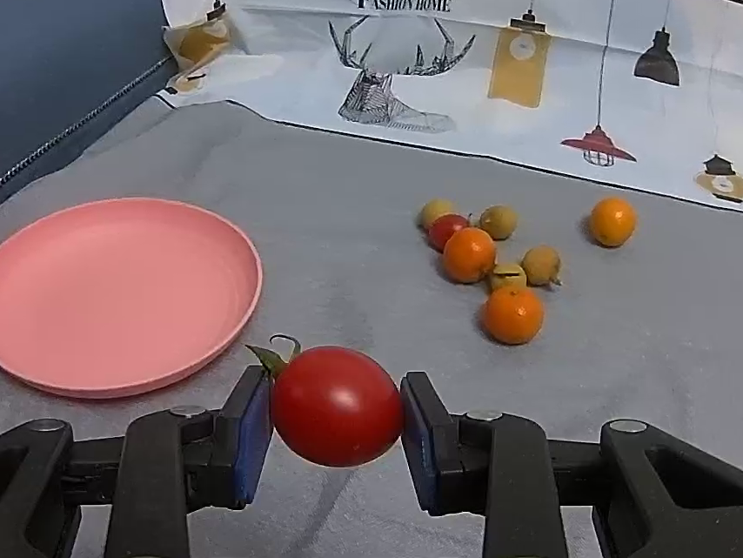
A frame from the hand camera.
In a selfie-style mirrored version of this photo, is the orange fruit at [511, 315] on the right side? no
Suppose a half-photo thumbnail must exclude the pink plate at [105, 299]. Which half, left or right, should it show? right
